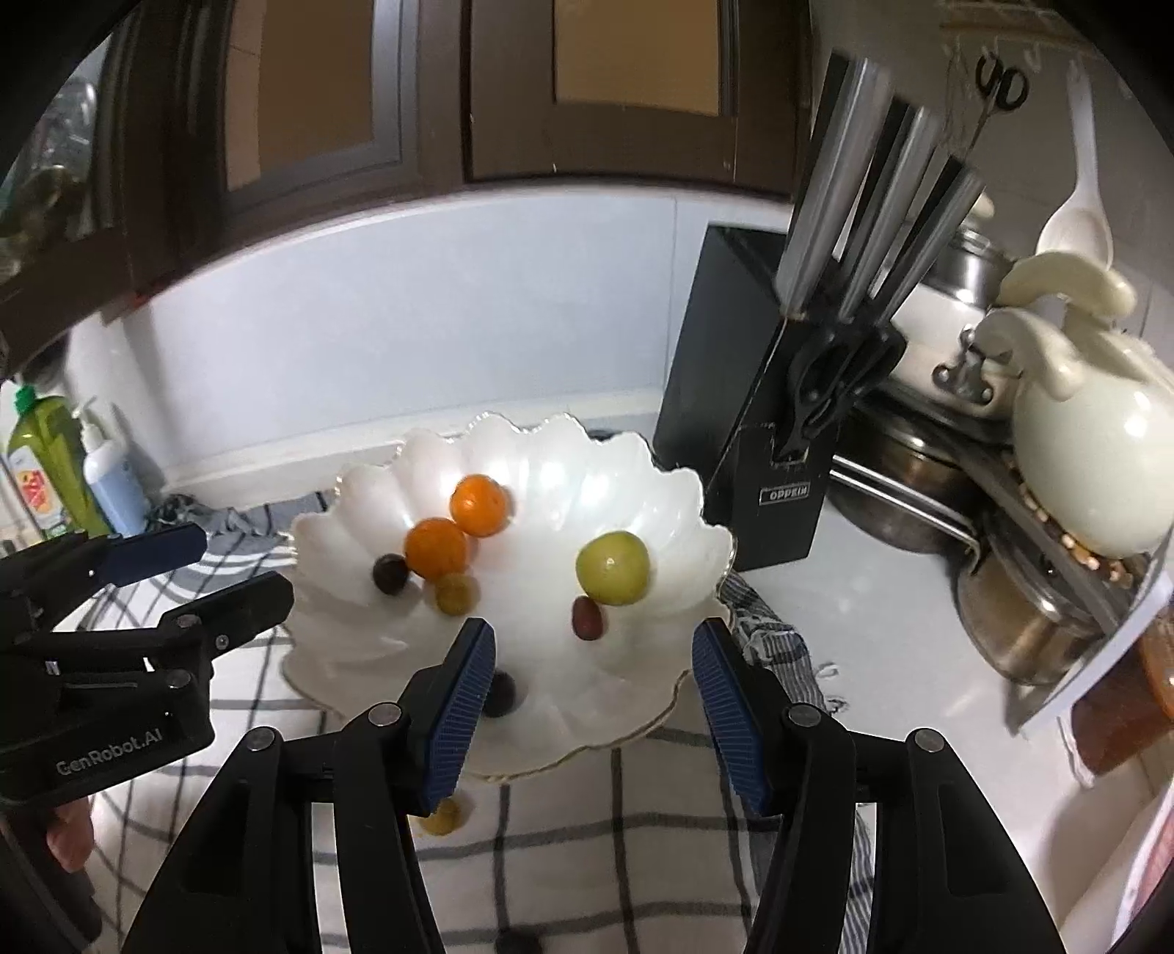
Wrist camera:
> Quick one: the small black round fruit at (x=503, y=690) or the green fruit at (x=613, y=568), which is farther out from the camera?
the green fruit
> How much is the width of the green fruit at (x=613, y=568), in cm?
roughly 4.6 centimeters
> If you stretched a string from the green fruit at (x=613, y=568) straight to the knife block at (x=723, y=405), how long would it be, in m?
roughly 0.120 meters
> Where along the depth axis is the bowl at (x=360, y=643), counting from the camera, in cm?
roughly 25.4 centimeters
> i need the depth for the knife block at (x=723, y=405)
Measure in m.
roughly 0.266 meters
